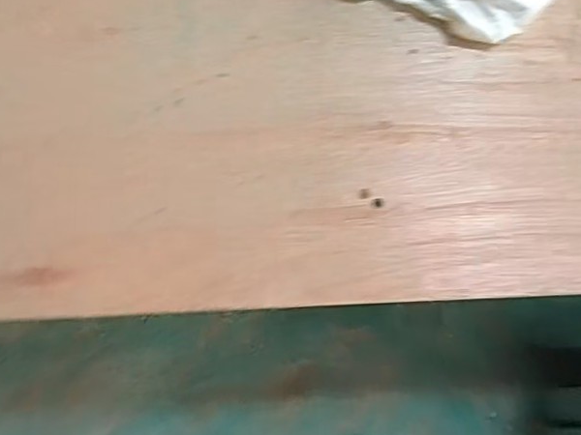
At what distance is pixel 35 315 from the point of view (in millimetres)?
387

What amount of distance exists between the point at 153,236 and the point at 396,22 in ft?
0.805

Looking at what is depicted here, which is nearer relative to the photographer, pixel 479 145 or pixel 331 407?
pixel 479 145

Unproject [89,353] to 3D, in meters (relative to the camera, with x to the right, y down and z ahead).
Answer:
(-0.395, 0.256, 1.181)

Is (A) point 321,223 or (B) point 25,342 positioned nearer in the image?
(A) point 321,223

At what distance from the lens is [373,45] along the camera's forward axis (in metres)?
0.426

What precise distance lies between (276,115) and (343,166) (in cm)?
6.2

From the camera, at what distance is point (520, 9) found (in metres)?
0.401

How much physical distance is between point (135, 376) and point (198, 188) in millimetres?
874

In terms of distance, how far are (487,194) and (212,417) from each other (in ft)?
2.989

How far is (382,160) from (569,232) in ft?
0.453

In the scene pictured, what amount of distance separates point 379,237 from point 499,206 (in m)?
0.088

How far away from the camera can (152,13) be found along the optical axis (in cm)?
43.3

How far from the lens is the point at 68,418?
116.7 cm

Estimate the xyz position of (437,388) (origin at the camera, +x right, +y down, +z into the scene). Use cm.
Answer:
(27.9, 31.2, 114.3)

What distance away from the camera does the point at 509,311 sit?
1.092m

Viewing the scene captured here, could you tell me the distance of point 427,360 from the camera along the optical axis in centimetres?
115.0

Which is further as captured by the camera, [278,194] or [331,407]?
[331,407]

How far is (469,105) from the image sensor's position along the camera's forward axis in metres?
0.417

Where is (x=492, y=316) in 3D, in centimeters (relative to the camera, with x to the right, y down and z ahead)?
(38.0, 17.7, 110.9)

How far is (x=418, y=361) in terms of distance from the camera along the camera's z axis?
1153mm
